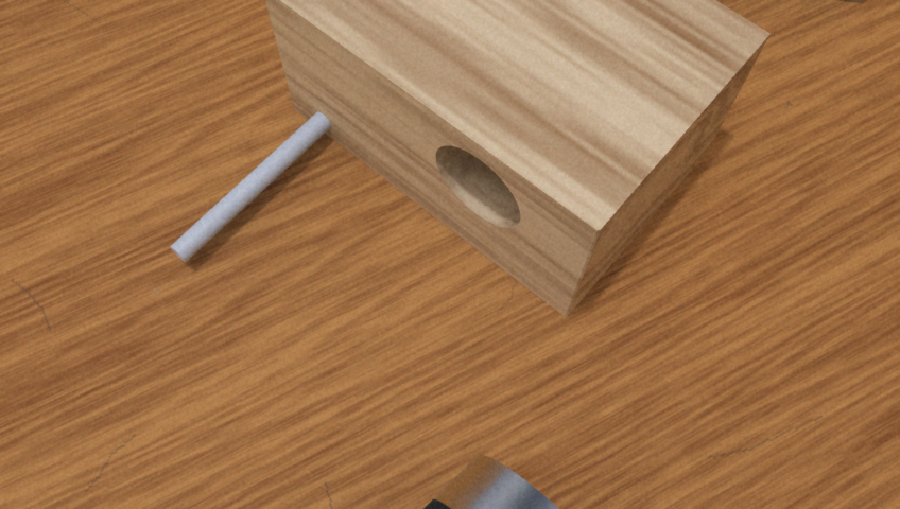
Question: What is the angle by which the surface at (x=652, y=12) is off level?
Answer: about 0°

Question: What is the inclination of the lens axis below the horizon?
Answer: about 65°

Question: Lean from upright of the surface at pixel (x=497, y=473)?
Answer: about 44°

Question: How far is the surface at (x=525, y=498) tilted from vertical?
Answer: about 64°

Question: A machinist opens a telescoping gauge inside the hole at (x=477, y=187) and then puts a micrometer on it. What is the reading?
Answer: about 30 mm

